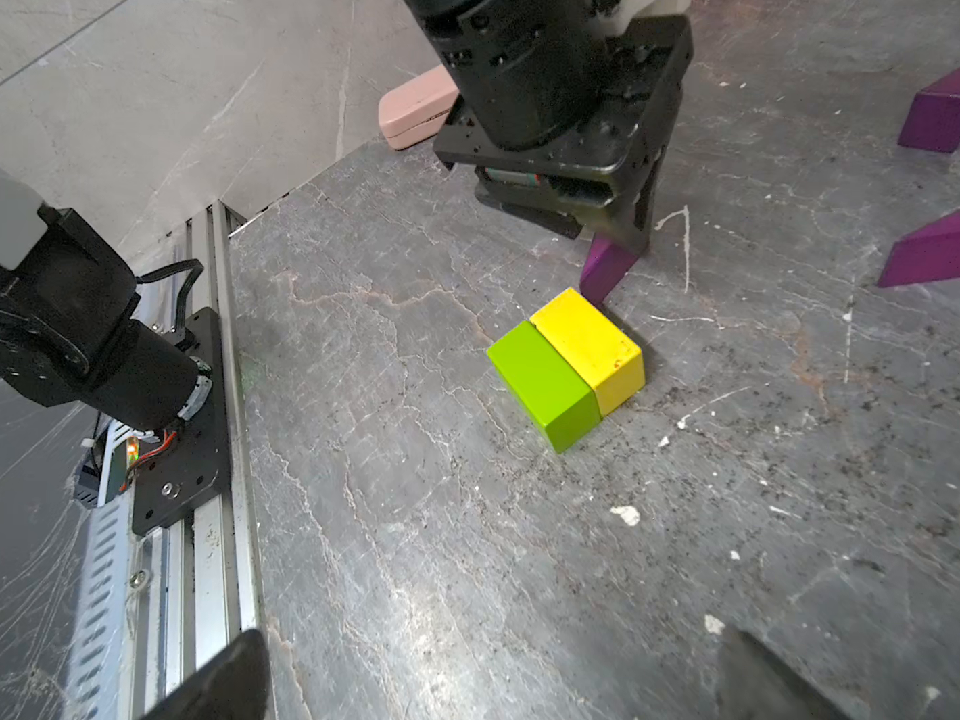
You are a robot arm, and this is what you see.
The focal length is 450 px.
how far left right up down to get on the yellow brick @ x=582, y=334
a) 4 centimetres to the left and 1 centimetre up
b) 4 centimetres to the right and 1 centimetre up
b
Quick one: fingertip distance to the green brick @ x=546, y=385?
a) 2 centimetres
b) 4 centimetres
c) 8 centimetres
d) 14 centimetres
d
How much more forward travel do the fingers need to be level with the yellow brick @ x=582, y=334?
a) 27 centimetres
b) 16 centimetres
c) 9 centimetres
b
